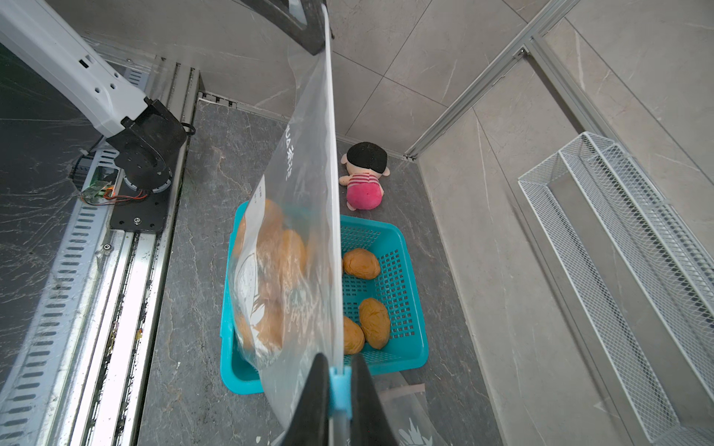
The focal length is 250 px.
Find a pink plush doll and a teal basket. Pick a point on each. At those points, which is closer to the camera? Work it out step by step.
Pink plush doll: at (365, 157), depth ≈ 66.1 cm
Teal basket: at (375, 236), depth ≈ 55.6 cm
Comparison: 55.6 < 66.1
Closer: teal basket
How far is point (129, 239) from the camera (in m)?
0.405
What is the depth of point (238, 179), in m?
0.540
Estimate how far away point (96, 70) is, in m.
0.304
